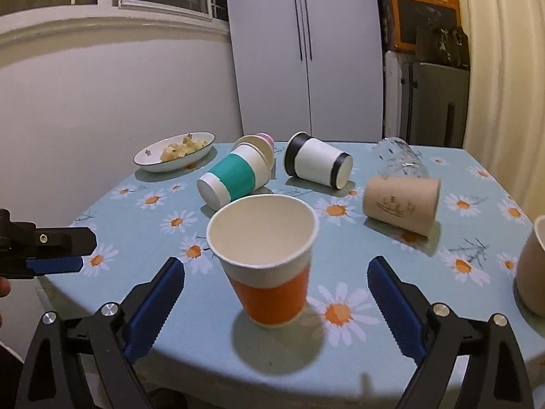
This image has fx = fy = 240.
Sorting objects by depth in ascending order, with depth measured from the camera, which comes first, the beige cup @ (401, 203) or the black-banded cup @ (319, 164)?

The beige cup

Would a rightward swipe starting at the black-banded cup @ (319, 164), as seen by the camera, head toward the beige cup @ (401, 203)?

Yes

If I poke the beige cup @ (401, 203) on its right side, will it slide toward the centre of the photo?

Yes

